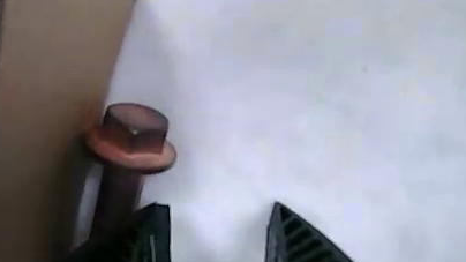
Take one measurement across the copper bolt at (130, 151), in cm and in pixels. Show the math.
Physical size: about 2.6 cm
Edges: (127, 103), (134, 209)
Size in the image = sqrt((134 - 127)^2 + (209 - 103)^2) = 106 px
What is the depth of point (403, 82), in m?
0.114
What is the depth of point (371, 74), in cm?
11.5
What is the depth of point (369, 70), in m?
0.115
